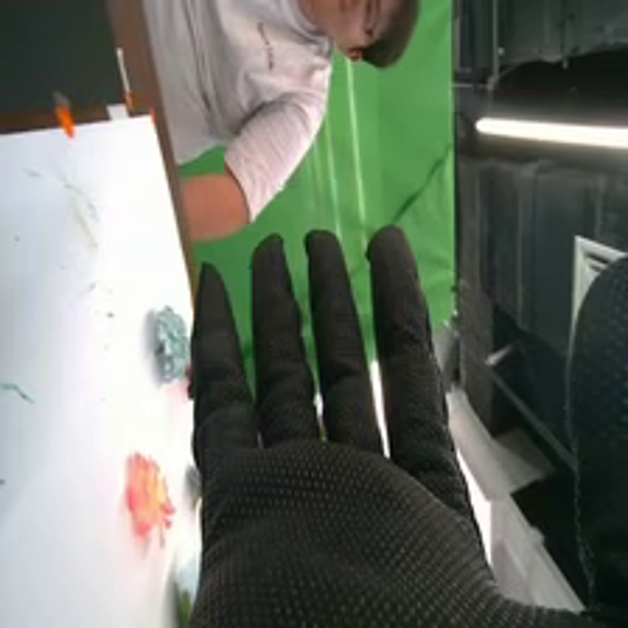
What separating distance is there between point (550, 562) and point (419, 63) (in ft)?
7.603

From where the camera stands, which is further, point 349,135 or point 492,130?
point 492,130

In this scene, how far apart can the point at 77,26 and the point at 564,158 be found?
2363 mm

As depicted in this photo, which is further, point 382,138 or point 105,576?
point 382,138

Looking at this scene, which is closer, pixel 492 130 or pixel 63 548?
pixel 63 548

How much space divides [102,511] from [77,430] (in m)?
0.037

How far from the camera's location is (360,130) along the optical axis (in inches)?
57.71

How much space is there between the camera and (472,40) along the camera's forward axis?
2323 mm

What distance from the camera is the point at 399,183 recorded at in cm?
153.6

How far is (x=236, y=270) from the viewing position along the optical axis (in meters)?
1.210

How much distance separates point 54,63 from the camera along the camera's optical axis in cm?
23.2

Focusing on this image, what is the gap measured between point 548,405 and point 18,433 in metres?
2.984

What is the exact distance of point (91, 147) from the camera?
0.858ft

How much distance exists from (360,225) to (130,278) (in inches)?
51.63

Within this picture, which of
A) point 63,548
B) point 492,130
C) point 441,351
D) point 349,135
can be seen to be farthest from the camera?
point 441,351

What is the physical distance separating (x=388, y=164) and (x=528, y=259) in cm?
129.0

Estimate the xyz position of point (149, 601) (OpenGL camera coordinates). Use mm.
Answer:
(-133, -130, -250)

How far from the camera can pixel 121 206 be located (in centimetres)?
29.9

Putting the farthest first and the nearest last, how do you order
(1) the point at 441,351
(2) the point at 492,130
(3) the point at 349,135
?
1. (1) the point at 441,351
2. (2) the point at 492,130
3. (3) the point at 349,135

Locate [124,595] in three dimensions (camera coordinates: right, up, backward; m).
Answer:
(-0.135, -0.113, -0.221)

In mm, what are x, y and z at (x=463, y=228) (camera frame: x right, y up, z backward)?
(1260, 402, -2702)

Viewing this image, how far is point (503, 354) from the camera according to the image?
2.644 metres

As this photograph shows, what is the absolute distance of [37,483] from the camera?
6.51 inches
